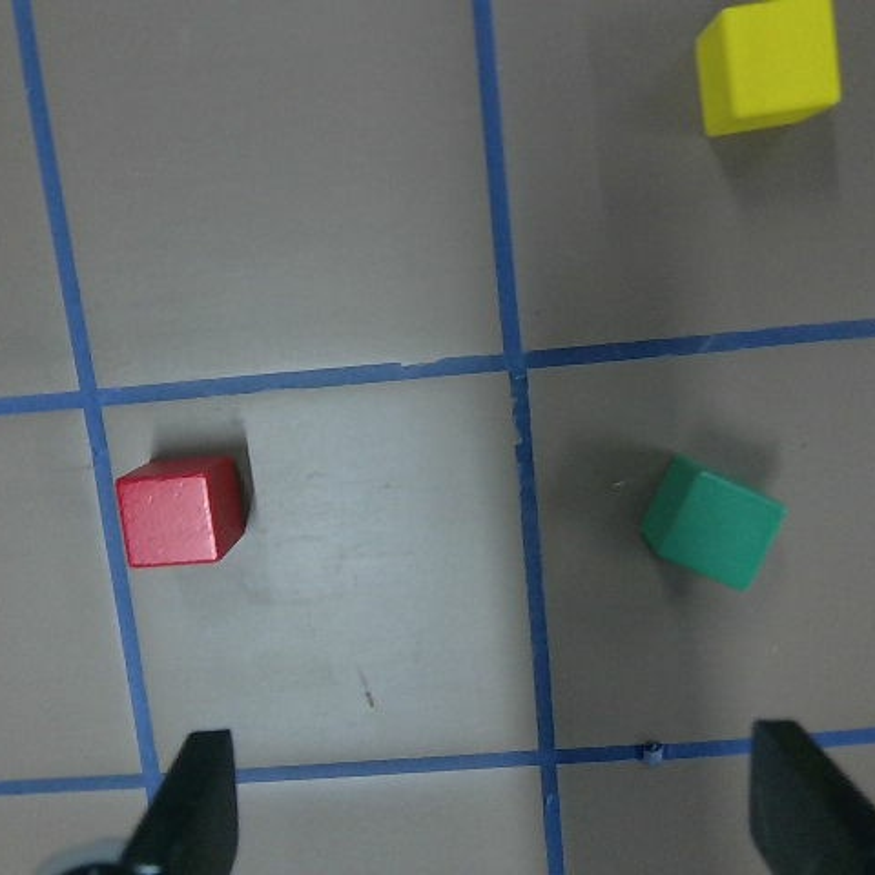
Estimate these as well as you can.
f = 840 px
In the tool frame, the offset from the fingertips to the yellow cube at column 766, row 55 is 15 cm right, 21 cm up and 25 cm forward.
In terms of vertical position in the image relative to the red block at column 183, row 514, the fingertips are further down.
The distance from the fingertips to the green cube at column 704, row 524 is 30 cm.
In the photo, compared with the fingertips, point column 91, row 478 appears higher.
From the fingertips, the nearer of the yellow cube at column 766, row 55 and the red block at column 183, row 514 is the red block.
